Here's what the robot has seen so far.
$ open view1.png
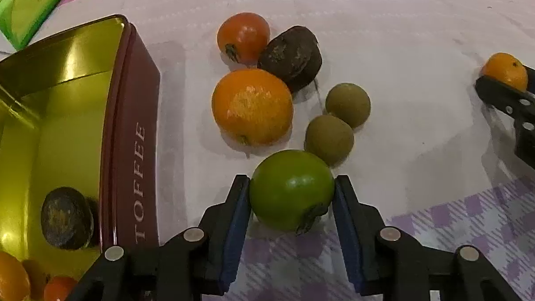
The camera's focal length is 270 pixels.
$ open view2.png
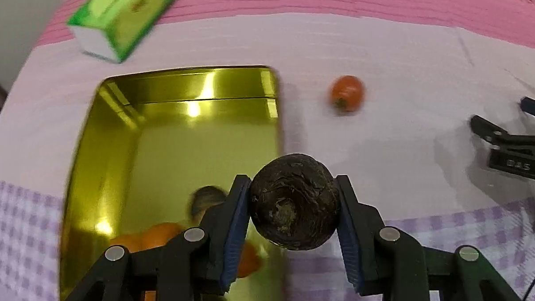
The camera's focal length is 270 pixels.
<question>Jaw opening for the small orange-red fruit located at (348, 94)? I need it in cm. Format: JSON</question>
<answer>{"value_cm": 3.3}</answer>
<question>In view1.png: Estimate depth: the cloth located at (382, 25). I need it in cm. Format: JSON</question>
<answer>{"value_cm": 19.6}</answer>
